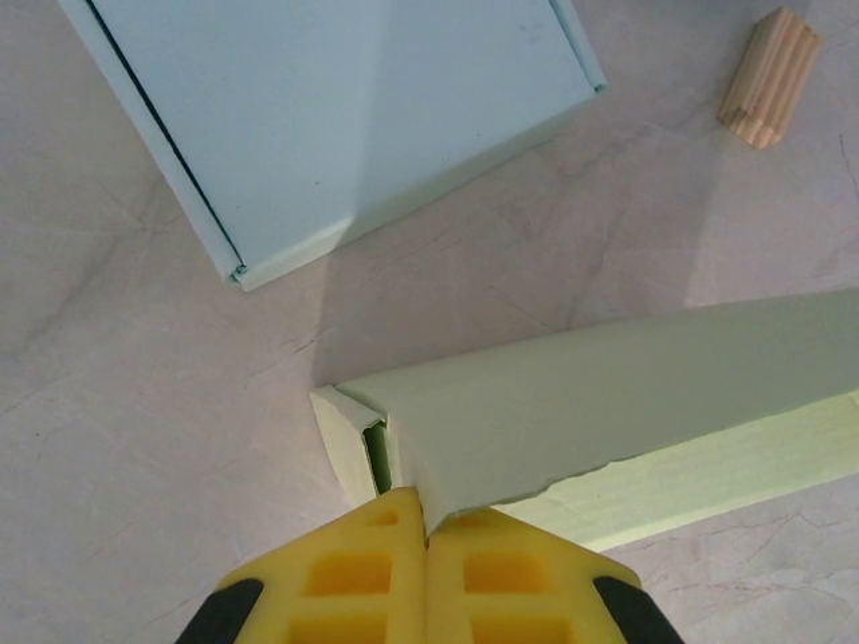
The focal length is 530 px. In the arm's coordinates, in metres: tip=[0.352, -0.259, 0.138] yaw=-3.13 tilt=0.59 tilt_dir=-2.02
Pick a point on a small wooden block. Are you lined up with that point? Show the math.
Small wooden block: pixel (783, 47)
Going straight down, the gripper lands at: (348, 445)
Error right in the picture ≈ 0.210 m
Error up in the picture ≈ 0.178 m
Picture right, in the arm's axes = (cos(yaw), sin(yaw)) = (cos(-3.13), sin(-3.13)) = (-1.000, -0.012)
Picture up, in the arm's axes = (-sin(yaw), cos(yaw)) = (0.012, -1.000)
Move = error right · picture right + error up · picture up = 0.210 · (-1.000, -0.012) + 0.178 · (0.012, -1.000) = (-0.208, -0.181) m
New position = tip + move = (0.352, -0.259) + (-0.208, -0.181) = (0.144, -0.440) m
Length of the move = √((-0.208)² + (-0.181)²) = 0.276 m
Lined up (within 0.02 m)? 0.276 ≥ 0.02, so no
